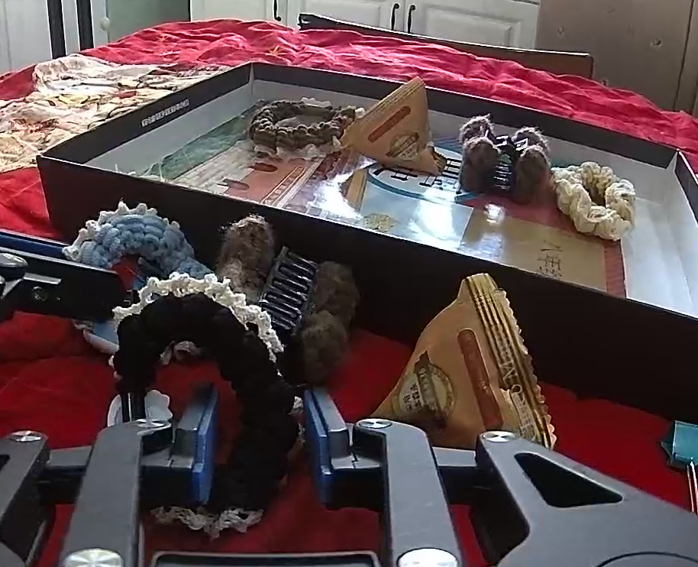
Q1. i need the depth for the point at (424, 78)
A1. 539 mm or so.

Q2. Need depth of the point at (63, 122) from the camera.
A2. Approximately 396 mm.

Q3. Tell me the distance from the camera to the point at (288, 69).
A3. 403 mm, roughly.

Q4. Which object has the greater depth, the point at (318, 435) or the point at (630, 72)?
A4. the point at (630, 72)

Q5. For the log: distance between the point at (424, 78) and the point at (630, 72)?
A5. roughly 1023 mm

